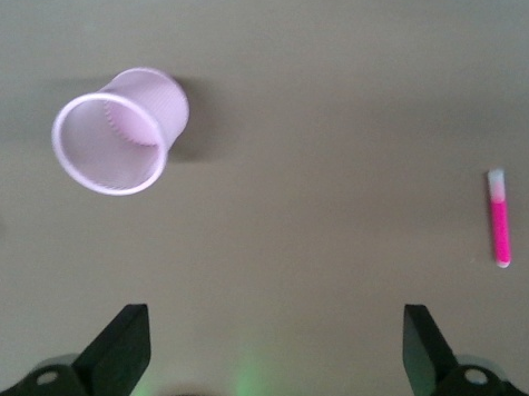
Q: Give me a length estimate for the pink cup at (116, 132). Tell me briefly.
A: Looks like 125mm.
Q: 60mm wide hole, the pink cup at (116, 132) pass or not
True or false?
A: false
